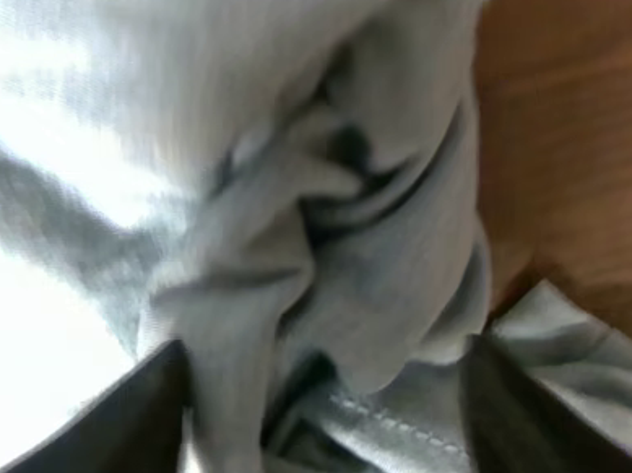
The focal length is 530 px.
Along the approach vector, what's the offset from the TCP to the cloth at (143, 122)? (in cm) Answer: about 2.4 centimetres
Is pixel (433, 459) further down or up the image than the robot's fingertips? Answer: down
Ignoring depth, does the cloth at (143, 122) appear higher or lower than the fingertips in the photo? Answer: higher
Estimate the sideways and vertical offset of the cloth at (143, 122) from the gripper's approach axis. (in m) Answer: 0.034 metres left / 0.041 metres up
